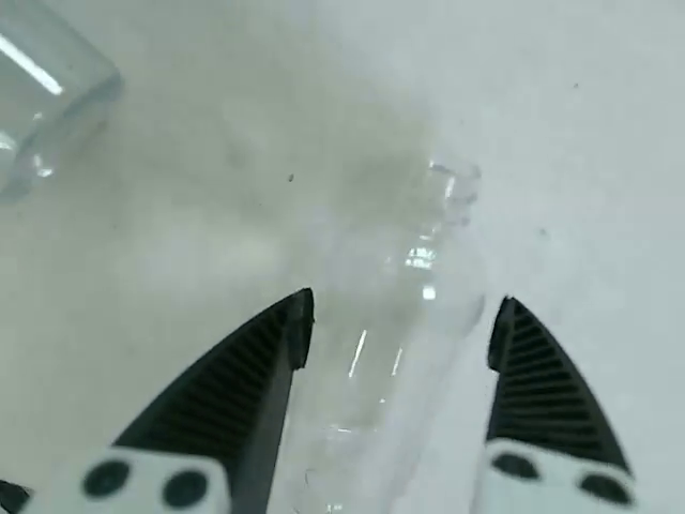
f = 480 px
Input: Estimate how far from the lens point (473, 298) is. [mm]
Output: 155 millimetres
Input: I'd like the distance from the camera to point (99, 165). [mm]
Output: 139 millimetres
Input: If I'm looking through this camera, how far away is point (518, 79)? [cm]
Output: 12.9 centimetres
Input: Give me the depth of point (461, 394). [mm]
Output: 170 millimetres
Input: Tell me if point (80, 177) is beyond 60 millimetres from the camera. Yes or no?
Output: Yes
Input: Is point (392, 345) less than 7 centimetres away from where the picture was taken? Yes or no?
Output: No
